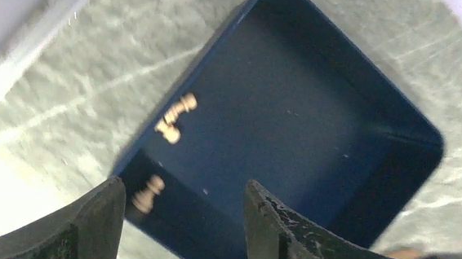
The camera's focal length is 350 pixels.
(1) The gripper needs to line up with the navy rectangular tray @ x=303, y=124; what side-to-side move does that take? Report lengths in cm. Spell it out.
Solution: Right by nine centimetres.
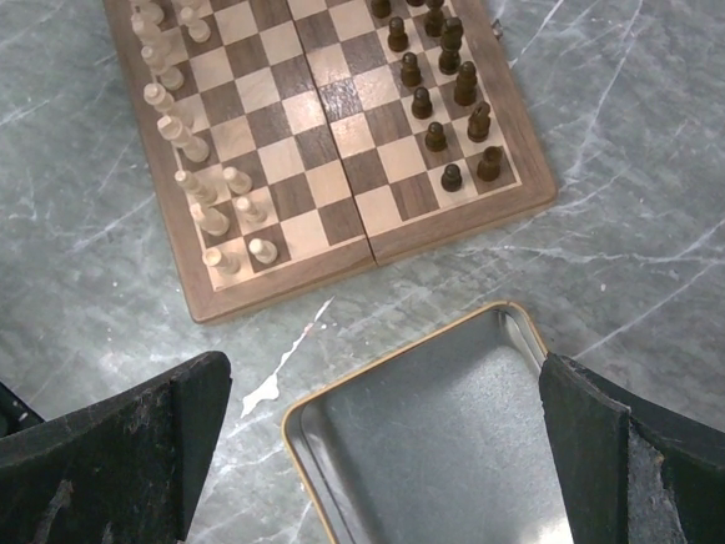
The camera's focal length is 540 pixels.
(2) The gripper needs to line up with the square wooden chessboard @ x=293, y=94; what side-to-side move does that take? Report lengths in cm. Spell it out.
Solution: Left by eight centimetres.
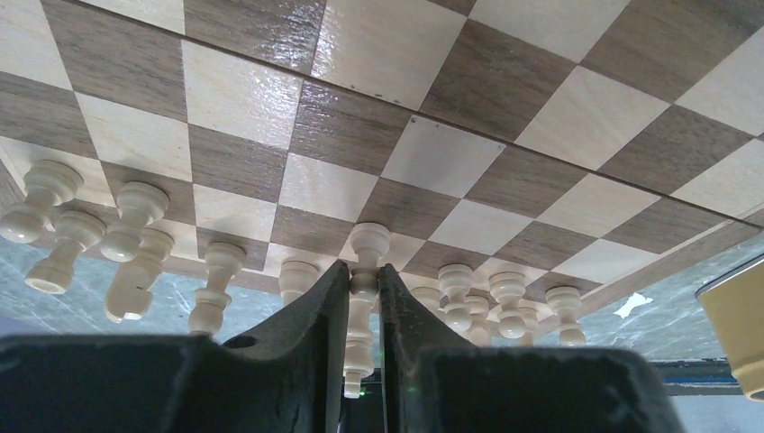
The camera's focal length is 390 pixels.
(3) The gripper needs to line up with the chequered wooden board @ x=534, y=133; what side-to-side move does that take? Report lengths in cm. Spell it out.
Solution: Right by five centimetres.
